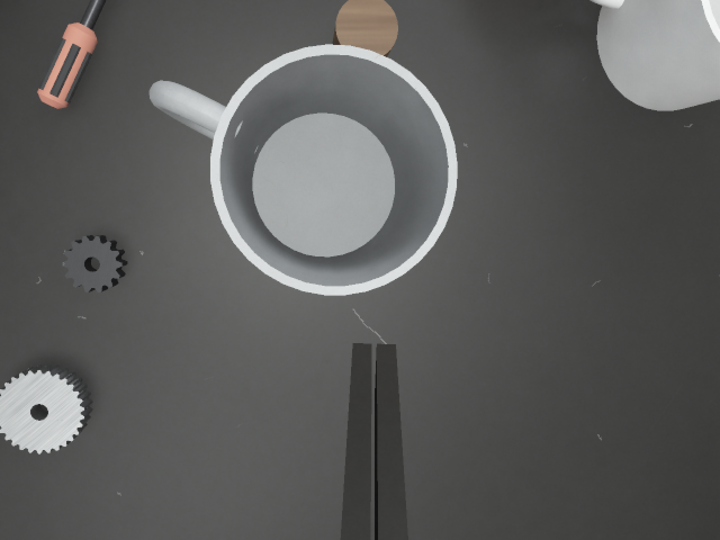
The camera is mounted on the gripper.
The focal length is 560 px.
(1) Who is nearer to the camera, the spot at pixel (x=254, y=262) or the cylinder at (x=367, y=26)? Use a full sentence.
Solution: Of the cylinder at (x=367, y=26) and the spot at pixel (x=254, y=262), the one nearer the lens is the spot at pixel (x=254, y=262).
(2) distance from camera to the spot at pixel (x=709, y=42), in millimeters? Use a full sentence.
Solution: The spot at pixel (x=709, y=42) sits 229 mm from the camera.
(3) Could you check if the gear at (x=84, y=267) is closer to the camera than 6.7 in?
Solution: No
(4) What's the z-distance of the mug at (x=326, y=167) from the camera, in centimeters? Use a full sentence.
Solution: In this image, the depth of the mug at (x=326, y=167) is roughly 28.9 cm.
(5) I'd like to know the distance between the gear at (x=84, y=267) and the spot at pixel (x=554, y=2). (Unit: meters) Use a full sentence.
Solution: The segment joining the gear at (x=84, y=267) and the spot at pixel (x=554, y=2) has a length of 0.278 m.
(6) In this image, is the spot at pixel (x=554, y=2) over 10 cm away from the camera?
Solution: Yes
